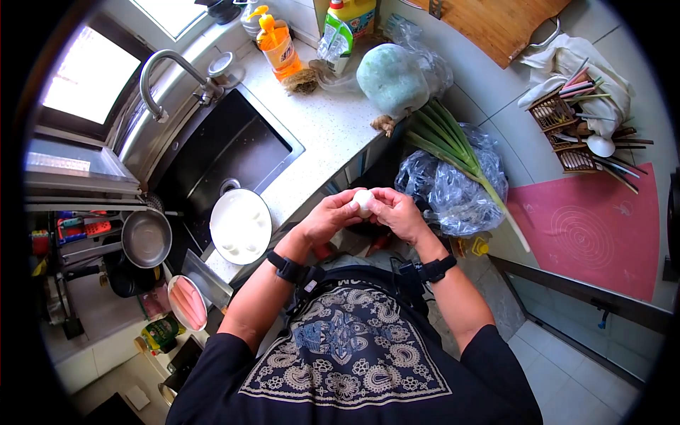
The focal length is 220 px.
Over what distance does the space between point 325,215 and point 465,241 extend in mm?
1231

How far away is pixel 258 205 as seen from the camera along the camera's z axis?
1.671 feet

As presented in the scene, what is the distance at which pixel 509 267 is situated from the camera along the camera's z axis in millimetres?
1077

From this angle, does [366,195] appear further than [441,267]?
Yes

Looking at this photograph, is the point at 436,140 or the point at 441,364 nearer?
the point at 441,364

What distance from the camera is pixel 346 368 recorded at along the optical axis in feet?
0.719

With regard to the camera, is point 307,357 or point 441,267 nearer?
point 307,357

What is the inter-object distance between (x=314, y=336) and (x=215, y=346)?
14.9 centimetres

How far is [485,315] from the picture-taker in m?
0.295

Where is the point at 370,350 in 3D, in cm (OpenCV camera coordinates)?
(2.3, 15.7, 23.1)

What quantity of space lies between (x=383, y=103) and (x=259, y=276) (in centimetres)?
45.5

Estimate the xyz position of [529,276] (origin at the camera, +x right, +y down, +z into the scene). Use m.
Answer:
(1.000, 0.306, 0.885)

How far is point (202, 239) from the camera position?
77.3 centimetres

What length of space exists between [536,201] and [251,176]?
1.065 m

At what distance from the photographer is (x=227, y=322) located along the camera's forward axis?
28.2 centimetres

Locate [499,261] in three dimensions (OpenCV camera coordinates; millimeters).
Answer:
(966, 259, 1168)

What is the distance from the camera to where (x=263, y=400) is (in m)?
0.153

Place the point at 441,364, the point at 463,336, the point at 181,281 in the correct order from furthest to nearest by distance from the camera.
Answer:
the point at 181,281 → the point at 463,336 → the point at 441,364

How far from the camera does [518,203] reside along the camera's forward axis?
650 mm

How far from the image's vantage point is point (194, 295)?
0.530m

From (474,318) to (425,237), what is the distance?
0.170 m

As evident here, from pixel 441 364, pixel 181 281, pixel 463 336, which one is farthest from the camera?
pixel 181 281

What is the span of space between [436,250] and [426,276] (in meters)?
0.052
